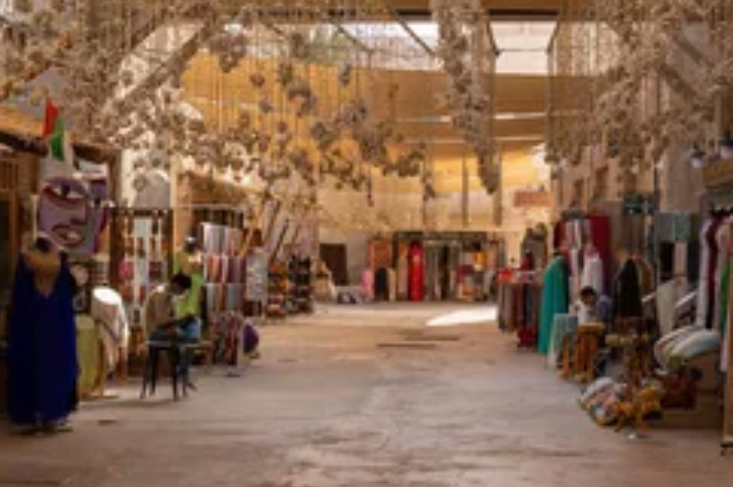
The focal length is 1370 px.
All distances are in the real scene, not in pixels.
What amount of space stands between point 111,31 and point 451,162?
2580cm

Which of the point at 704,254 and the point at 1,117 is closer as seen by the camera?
the point at 1,117

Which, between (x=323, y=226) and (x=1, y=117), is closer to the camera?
(x=1, y=117)

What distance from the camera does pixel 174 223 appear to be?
18.0 meters

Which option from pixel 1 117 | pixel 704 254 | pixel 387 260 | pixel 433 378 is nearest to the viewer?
pixel 1 117

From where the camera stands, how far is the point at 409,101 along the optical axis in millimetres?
25766

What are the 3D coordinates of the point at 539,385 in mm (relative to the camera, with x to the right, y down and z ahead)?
(1647, 1346, 12946)

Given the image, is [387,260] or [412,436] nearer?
[412,436]

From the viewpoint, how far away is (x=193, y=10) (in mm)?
7564

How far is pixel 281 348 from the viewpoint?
18011mm

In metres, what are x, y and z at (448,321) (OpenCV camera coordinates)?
(1.55, 1.48, 25.85)

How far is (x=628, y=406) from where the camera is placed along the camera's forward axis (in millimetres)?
9585

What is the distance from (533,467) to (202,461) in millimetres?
1966

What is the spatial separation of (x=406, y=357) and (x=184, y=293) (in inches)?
174

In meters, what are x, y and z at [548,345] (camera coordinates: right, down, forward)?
(2.13, 1.19, 15.92)

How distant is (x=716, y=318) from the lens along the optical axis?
32.6 ft

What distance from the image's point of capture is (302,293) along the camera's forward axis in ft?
91.6

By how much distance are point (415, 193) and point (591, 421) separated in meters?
26.3

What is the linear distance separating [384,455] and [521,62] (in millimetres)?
16839

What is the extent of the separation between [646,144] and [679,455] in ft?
10.4

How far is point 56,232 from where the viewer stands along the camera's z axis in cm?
996

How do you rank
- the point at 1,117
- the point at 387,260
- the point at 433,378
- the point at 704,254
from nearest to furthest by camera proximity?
the point at 1,117, the point at 704,254, the point at 433,378, the point at 387,260

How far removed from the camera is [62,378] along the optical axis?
30.2 ft
